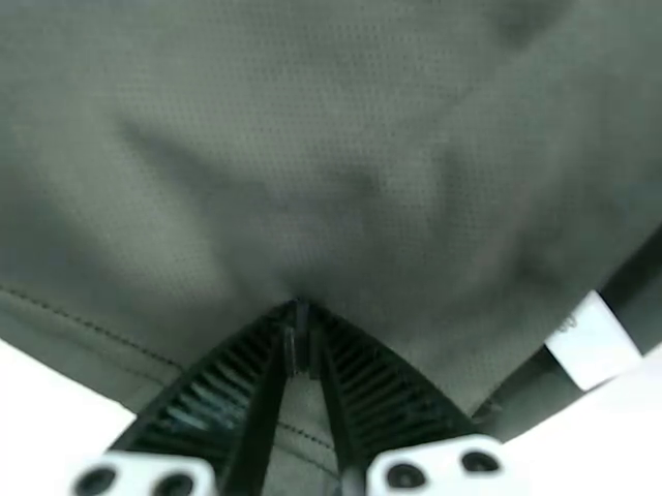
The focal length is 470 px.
the white care label @ (589, 342) distance from the dark shirt @ (331, 176) ... 8.5 centimetres
the white care label @ (589, 342) distance from lens ... 13.0 centimetres
farther-by pixel (248, 312) vs the dark shirt @ (331, 176) ... 2.0 centimetres
depth at pixel (326, 109) ... 10.7 centimetres
pixel (589, 220) depth (from camera) ... 11.4 centimetres
